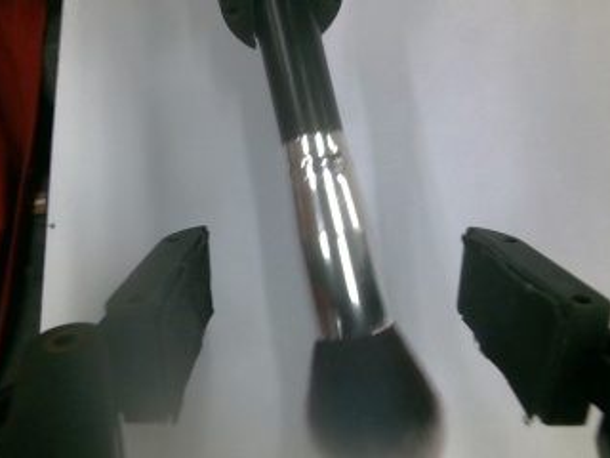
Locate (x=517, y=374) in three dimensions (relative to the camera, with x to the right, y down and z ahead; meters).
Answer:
(0.041, 0.028, 0.079)

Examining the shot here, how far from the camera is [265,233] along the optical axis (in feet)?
0.54

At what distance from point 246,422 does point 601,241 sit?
0.15 metres

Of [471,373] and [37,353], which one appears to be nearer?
[37,353]

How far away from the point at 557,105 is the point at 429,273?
84 mm

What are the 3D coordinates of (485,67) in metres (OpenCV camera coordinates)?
(0.072, -0.065, 0.166)

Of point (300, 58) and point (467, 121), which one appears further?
point (467, 121)

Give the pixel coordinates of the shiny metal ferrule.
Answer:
[330,237]

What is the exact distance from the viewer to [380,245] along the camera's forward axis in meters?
0.16

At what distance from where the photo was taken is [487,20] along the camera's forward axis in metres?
0.17

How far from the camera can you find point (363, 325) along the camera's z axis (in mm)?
83

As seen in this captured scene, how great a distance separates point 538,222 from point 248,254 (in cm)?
11.3

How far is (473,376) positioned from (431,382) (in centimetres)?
1.6

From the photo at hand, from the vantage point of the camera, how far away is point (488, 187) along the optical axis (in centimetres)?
16.2

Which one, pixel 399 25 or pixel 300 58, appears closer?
pixel 300 58

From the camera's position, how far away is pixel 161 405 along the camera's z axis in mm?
72

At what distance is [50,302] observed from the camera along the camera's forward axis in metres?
0.16

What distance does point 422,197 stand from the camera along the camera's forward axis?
162 millimetres
